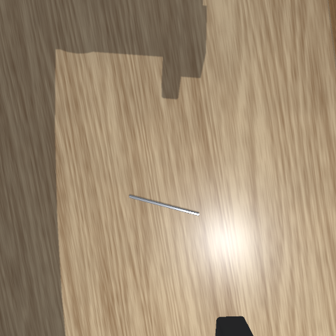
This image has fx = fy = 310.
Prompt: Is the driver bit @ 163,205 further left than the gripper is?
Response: No

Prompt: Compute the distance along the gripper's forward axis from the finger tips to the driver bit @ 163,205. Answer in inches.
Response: About 8.9 inches.

